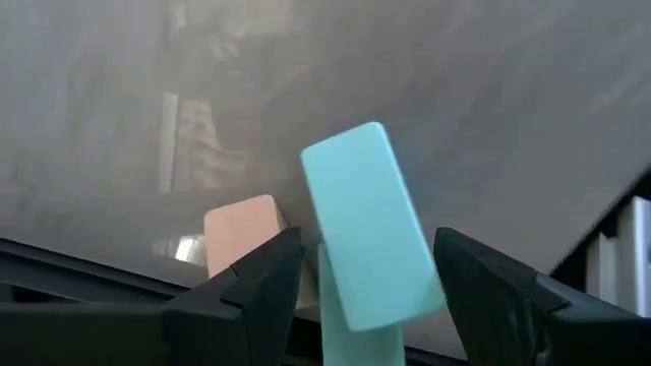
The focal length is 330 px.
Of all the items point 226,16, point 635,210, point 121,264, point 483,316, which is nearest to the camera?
point 483,316

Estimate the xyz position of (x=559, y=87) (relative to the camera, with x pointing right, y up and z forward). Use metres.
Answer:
(0.073, 0.031, 0.103)

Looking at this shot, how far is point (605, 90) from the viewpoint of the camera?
0.337 ft

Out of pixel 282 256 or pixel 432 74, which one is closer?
pixel 282 256

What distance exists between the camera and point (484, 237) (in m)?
0.132

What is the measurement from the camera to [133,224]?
13.4 centimetres

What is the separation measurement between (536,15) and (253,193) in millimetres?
107

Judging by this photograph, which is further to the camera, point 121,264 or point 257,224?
point 121,264

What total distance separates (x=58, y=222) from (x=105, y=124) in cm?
5.4

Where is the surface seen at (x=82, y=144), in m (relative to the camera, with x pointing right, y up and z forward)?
(-0.089, 0.015, 0.117)

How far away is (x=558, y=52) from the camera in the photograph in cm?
9.8

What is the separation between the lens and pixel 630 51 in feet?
0.319

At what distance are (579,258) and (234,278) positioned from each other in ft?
0.438

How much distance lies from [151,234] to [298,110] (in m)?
0.083

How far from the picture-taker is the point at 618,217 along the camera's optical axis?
122 millimetres

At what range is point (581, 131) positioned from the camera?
110 millimetres

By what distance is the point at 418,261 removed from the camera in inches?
3.65

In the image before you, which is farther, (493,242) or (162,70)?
(493,242)

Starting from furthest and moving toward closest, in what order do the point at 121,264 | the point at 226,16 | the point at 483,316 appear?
the point at 121,264 > the point at 226,16 > the point at 483,316

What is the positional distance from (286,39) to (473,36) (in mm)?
56

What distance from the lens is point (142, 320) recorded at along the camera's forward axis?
0.036 metres

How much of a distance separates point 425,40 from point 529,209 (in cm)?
7.6

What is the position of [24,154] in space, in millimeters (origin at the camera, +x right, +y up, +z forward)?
(-112, 12, 120)
